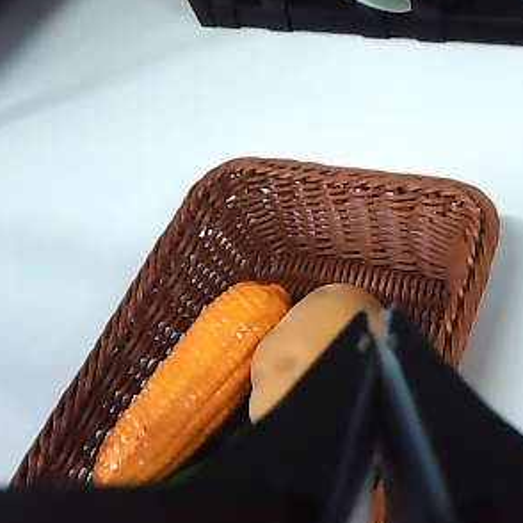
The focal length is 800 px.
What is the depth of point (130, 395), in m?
0.432
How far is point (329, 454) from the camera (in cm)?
8.5
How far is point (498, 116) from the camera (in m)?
0.554
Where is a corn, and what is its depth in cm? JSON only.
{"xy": [196, 376], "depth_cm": 40.4}
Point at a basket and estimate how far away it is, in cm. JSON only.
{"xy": [331, 178], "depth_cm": 45.9}
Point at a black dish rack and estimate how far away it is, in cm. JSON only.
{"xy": [436, 2], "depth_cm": 60.6}
